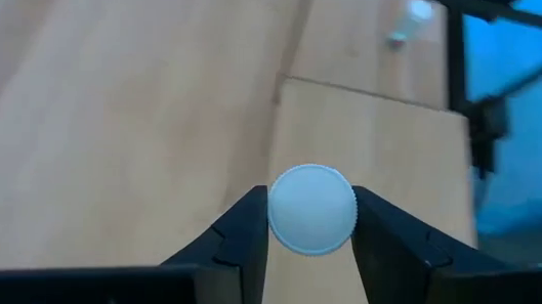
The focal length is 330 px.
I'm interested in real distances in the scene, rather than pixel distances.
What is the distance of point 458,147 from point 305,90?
166 millimetres

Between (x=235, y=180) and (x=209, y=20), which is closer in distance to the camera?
(x=235, y=180)

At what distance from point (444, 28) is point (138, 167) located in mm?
432

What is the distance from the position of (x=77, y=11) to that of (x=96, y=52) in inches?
2.33

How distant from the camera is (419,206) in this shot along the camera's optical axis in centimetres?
30.4

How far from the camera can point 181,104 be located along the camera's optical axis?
351 millimetres

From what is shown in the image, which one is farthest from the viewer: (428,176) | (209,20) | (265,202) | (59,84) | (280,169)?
(209,20)

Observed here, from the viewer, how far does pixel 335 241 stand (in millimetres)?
93

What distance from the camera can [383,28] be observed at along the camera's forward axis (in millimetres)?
431

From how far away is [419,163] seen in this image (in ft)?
1.04

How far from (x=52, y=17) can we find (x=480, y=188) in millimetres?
498

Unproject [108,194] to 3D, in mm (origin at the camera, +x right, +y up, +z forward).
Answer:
(-151, -40, 309)

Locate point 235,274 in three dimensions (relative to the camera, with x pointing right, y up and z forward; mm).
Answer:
(-6, -21, 57)

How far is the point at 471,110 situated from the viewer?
352 millimetres

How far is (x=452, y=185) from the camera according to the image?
316mm

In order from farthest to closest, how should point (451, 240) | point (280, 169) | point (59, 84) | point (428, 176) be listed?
point (59, 84) > point (428, 176) > point (280, 169) > point (451, 240)

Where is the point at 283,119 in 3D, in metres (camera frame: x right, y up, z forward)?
(0.012, 0.031, 0.312)

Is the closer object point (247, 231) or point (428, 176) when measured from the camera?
point (247, 231)

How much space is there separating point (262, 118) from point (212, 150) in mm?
65

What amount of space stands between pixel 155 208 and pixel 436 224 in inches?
10.27

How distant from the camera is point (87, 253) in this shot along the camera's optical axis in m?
0.29

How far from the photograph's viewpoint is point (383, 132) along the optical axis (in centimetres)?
32.4

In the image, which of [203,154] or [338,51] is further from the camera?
[338,51]
